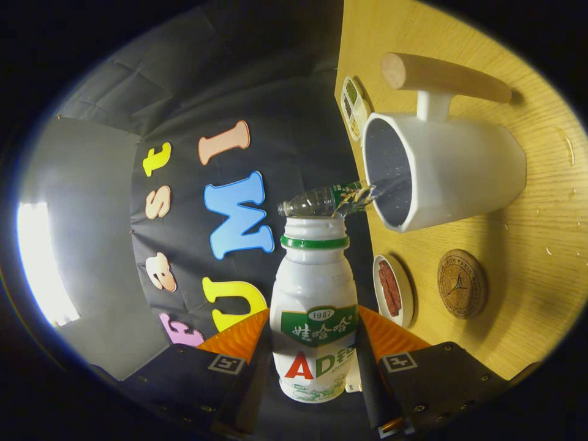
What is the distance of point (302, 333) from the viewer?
9.0 centimetres

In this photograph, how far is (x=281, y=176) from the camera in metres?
0.787

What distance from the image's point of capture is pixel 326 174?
0.755 metres

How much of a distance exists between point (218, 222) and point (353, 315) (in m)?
0.821

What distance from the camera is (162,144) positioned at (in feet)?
2.977

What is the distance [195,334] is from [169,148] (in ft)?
3.858

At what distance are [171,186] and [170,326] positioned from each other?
0.920 metres

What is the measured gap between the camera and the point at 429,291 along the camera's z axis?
0.255m

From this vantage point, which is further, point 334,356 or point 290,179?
point 290,179

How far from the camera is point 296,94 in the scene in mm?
769

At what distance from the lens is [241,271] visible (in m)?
0.807

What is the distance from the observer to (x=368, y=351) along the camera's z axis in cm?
7.4

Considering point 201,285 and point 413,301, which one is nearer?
point 413,301

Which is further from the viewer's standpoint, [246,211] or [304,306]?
[246,211]

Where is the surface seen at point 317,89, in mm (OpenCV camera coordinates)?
(87, -718, 753)

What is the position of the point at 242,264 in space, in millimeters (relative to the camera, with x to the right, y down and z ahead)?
(-221, 208, 808)

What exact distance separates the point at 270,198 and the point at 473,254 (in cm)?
72.1

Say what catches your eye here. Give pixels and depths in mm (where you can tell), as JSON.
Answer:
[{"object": "black cloth wall", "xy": [286, 122], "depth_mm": 783}, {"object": "pale grey panel", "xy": [97, 202]}, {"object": "bottle", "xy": [314, 305], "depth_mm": 92}, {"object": "light wooden worktop", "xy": [531, 245]}, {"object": "cup", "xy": [458, 177]}]
